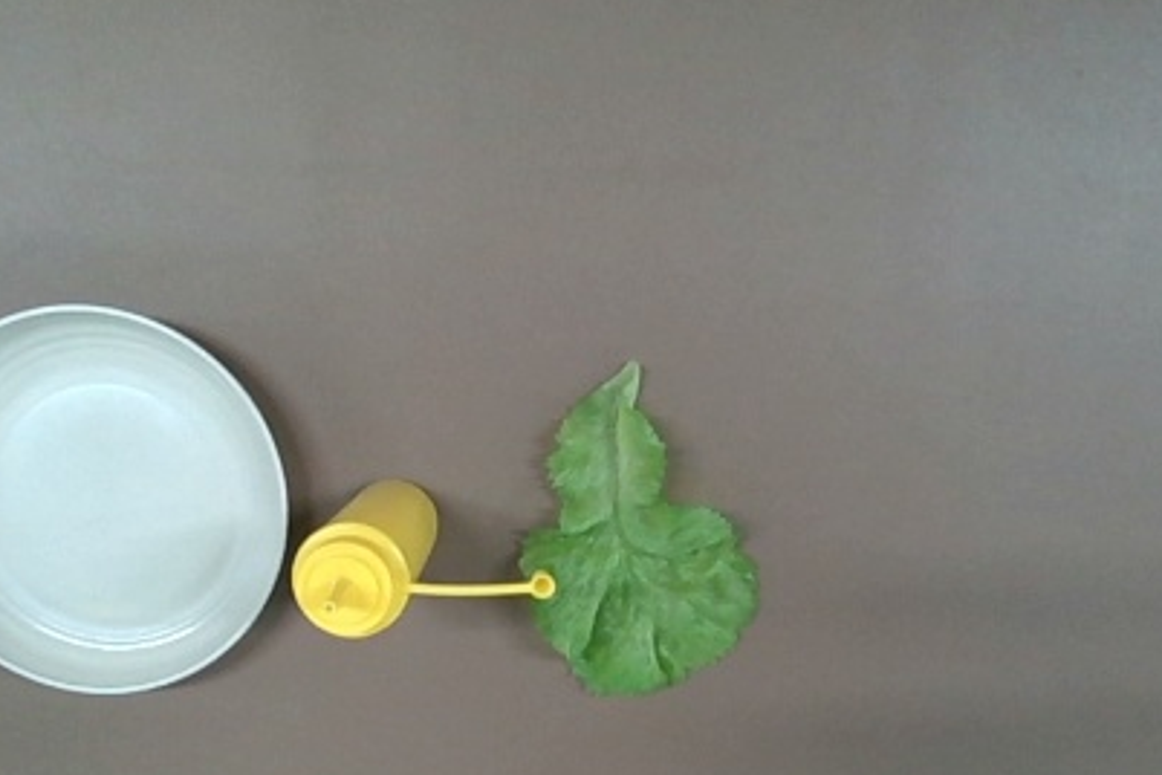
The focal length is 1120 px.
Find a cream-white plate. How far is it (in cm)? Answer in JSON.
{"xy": [88, 475], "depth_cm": 57.7}
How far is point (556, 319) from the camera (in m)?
0.566
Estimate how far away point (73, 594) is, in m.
0.588
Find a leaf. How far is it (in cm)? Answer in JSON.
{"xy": [654, 600], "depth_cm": 58.5}
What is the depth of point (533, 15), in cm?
53.6
